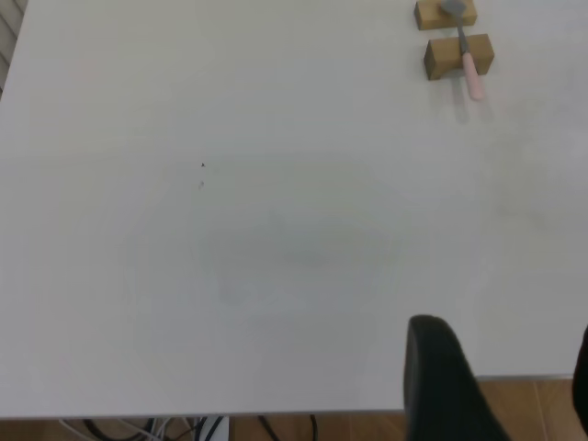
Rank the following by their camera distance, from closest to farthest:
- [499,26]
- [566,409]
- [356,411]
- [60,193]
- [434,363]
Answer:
1. [434,363]
2. [356,411]
3. [60,193]
4. [499,26]
5. [566,409]

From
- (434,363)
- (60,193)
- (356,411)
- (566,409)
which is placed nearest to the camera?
(434,363)

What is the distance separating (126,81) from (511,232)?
410 millimetres

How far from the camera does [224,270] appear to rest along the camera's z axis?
1.622 feet

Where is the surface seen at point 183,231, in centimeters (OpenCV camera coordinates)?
(-10.6, 0.3, 51.2)

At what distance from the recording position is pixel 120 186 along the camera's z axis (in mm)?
534

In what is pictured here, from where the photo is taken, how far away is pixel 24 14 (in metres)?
0.663

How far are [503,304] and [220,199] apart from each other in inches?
10.50

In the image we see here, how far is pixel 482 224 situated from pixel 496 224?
0.012 m

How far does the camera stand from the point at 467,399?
9.1cm

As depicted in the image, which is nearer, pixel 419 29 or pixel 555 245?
pixel 555 245

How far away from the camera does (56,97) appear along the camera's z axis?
582mm

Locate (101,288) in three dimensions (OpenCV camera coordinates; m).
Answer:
(-0.172, 0.053, 0.490)

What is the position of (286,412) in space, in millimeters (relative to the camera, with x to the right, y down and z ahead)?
(-11, 146, 445)

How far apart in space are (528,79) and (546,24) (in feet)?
0.268

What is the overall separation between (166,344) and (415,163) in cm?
28.1

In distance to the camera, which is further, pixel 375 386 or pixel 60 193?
pixel 60 193

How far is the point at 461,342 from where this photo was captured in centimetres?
46.2

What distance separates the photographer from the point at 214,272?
1.621 ft

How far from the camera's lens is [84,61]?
60.3cm

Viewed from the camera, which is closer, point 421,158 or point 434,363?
point 434,363

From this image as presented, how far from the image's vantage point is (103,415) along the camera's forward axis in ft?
1.468

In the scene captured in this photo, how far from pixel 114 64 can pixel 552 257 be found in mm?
472
